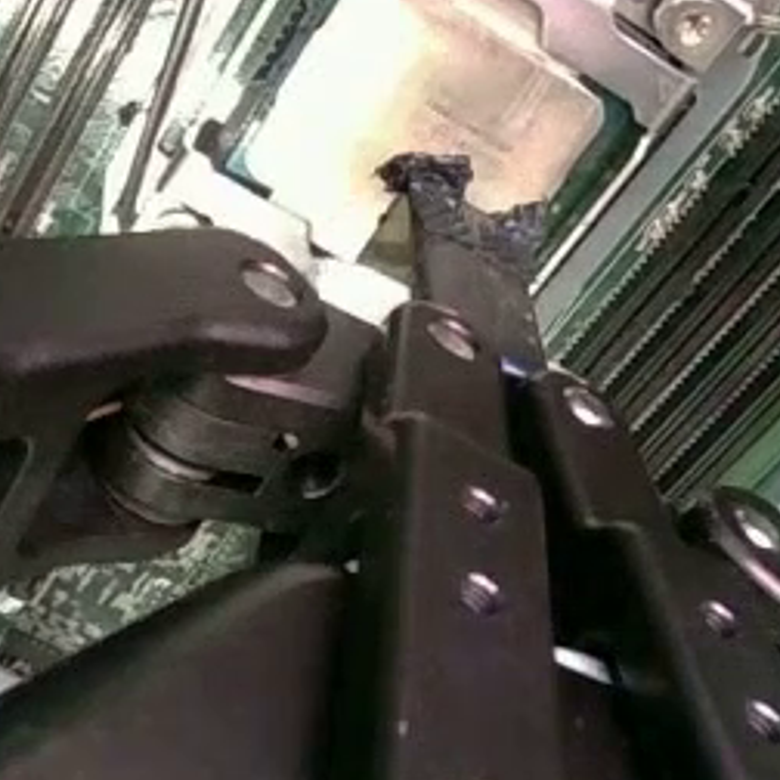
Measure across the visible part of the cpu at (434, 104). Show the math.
Real size ~ 4.4 cm
Endpoints: (311, 228), (519, 20)
Size in the image = sqrt((519 - 311)**2 + (228 - 20)**2) = 294 px
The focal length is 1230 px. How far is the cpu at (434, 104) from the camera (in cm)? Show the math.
Distance = focal length * real size / size in the image = 1230 * 4.4 / 294 = 18.4 cm
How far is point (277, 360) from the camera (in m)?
0.11
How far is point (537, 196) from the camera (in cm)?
18.8
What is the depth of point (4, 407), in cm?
8.8
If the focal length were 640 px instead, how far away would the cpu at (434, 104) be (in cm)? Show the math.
Distance = focal length * real size / size in the image = 640 * 4.4 / 294 = 9.6 cm
